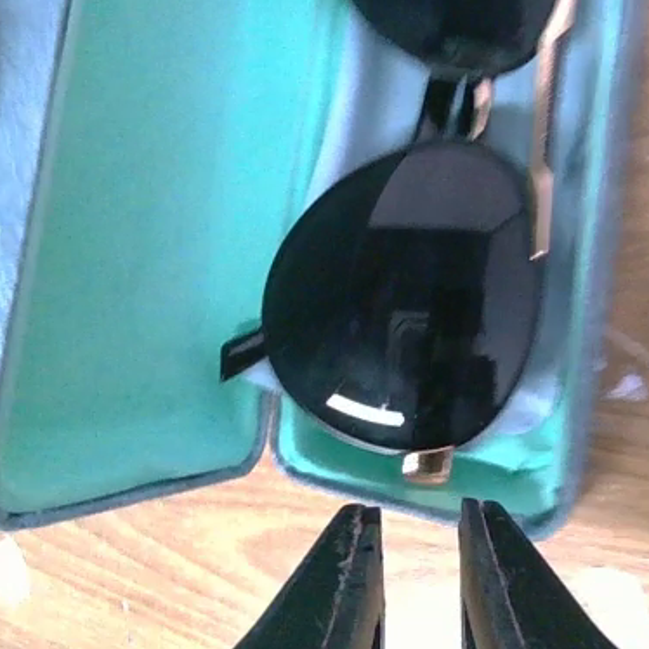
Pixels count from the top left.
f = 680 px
From the end effector fingertips to the case at pixel (181, 78) it is 88 millimetres.
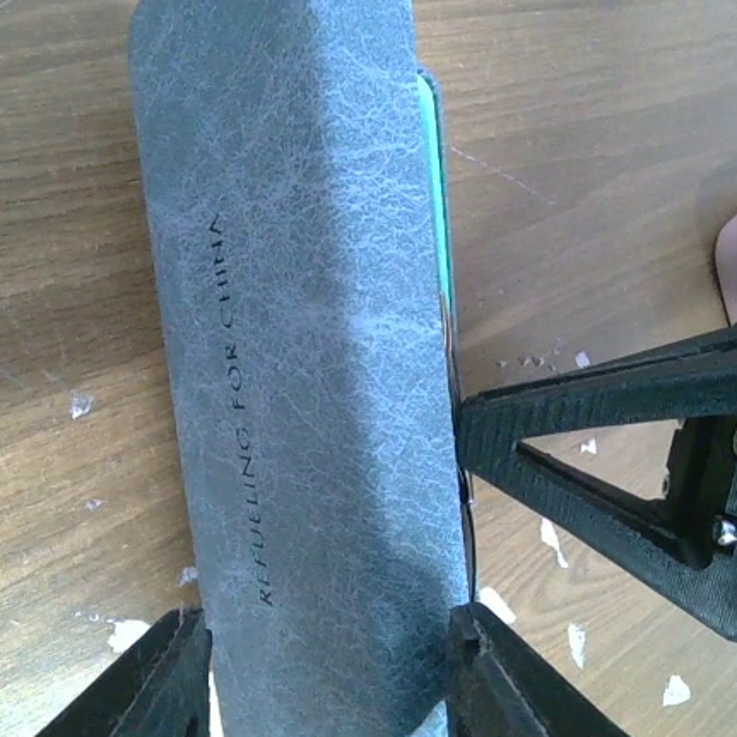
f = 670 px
From the end effector fingertips to the blue-grey case at pixel (283, 139) it is 70 millimetres.
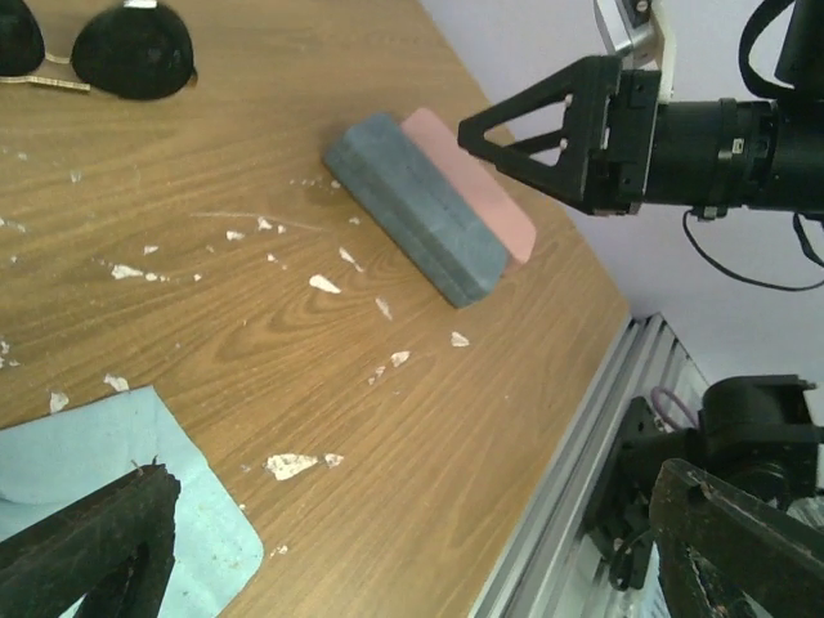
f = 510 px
From the end effector fingertips to the light blue cloth at pixel (58, 457) it is 172 millimetres.
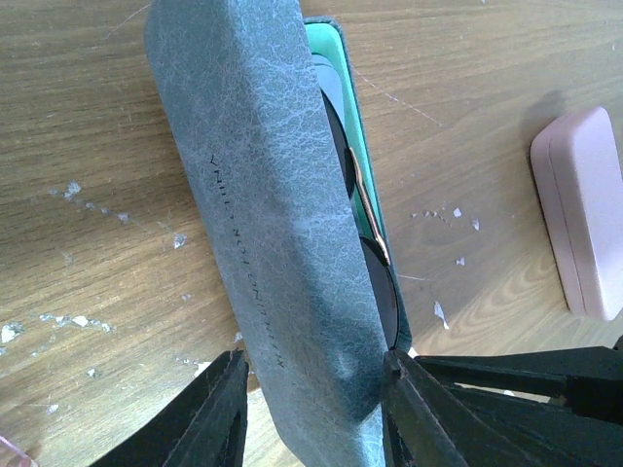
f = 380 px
From the end effector fingertips to the blue-grey case at pixel (235, 73) it is 72 millimetres.
